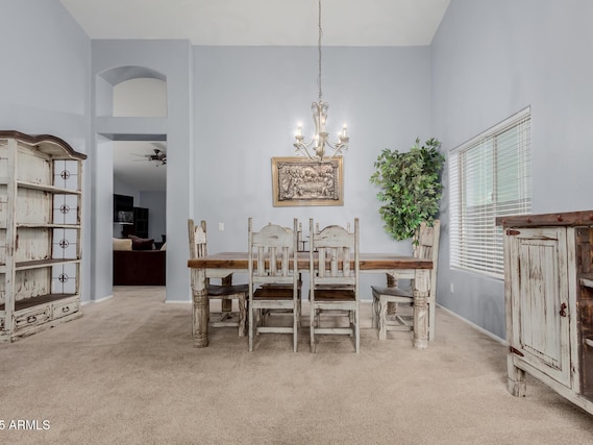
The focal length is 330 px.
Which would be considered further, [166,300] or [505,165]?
[166,300]

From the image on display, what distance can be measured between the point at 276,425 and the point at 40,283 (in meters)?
3.61

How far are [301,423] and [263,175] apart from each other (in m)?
3.60

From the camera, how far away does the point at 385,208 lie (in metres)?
4.41

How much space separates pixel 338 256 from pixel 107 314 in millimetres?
3018

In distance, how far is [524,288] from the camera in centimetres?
186

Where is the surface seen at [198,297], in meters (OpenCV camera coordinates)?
(-0.86, 0.66, 2.91)

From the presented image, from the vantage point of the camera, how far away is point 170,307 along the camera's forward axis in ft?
14.4

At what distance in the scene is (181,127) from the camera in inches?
185

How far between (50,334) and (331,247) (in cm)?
292

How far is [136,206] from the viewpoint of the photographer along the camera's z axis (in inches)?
477

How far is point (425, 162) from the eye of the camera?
4.21 m

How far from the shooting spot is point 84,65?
470 centimetres

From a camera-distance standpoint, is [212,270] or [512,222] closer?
[512,222]

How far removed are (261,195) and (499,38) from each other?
3.31 m

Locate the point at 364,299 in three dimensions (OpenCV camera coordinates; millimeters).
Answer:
(992, 1123, 4705)

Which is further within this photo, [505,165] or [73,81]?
[73,81]

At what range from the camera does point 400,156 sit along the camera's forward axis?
14.1 feet

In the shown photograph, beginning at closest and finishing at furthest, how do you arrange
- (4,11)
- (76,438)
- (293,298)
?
(76,438) → (293,298) → (4,11)

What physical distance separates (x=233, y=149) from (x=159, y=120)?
1111mm

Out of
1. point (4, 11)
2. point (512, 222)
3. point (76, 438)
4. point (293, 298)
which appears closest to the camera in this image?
point (76, 438)

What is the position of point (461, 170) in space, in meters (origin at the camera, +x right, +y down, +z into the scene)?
(2.02, -0.64, 3.90)

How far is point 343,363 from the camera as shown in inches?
97.8
